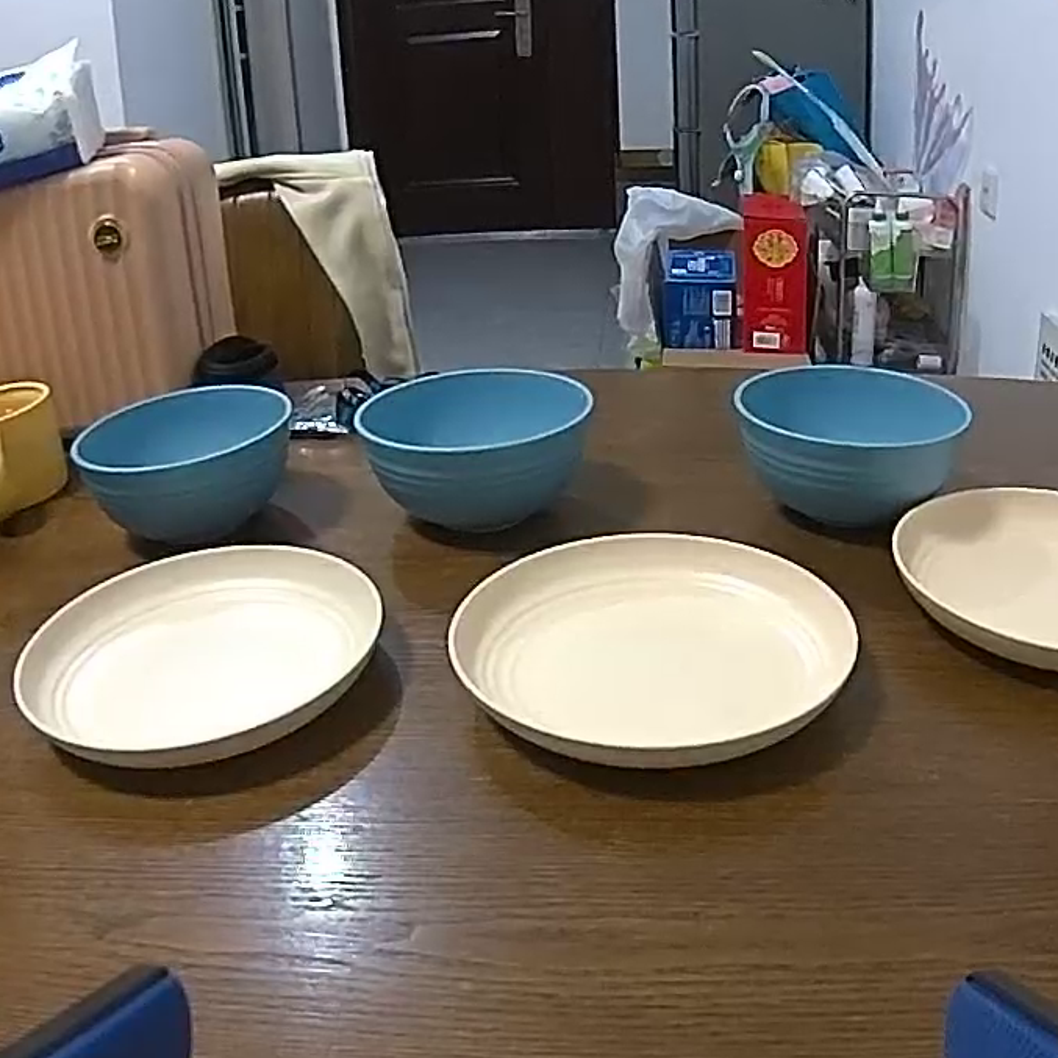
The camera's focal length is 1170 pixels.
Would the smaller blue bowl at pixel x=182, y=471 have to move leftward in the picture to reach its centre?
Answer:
No.
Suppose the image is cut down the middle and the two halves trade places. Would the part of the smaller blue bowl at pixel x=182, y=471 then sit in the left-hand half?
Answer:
No.
